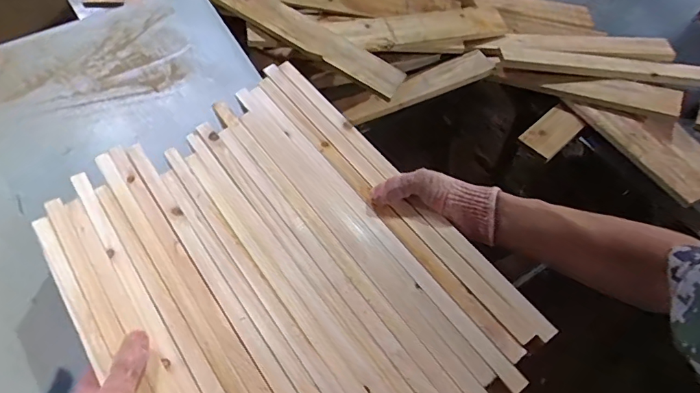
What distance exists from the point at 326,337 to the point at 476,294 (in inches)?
6.43

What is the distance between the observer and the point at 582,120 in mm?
1009

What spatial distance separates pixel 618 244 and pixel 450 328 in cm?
18.6

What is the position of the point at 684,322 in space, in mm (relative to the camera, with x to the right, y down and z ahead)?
(273, 103, 375)

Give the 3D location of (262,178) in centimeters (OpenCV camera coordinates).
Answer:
(-11.0, -2.3, 57.1)

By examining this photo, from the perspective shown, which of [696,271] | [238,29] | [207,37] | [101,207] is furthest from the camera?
[238,29]

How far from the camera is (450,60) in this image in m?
1.072

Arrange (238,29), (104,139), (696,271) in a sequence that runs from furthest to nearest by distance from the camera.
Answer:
(238,29)
(104,139)
(696,271)

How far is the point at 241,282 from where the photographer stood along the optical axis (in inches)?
19.79

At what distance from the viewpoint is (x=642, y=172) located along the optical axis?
3.080 ft

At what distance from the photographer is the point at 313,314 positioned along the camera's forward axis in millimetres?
483

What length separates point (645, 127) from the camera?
3.138 ft

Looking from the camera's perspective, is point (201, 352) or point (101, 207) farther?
point (101, 207)

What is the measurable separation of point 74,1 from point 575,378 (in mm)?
1514

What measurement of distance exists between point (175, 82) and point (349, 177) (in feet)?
1.290

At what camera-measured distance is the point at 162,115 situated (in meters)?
0.732

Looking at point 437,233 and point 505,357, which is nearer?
point 505,357

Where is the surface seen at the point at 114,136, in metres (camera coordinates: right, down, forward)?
(-0.367, -0.093, 0.709)

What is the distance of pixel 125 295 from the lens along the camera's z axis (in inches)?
19.19

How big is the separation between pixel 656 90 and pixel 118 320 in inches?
43.77

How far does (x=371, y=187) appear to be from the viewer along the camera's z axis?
548mm

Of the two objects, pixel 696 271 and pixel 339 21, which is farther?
pixel 339 21

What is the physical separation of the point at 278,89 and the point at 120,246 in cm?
29.0
